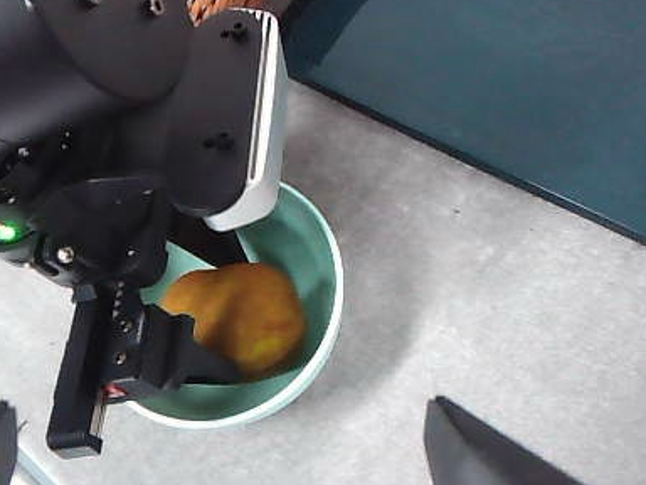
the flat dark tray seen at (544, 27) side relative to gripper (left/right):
Right.
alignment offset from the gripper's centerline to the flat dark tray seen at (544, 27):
Right: 16.6 cm, up: 3.3 cm.
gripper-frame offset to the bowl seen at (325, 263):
Right: 4.6 cm, down: 5.9 cm, forward: 20.7 cm.
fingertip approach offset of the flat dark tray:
29.9 cm.
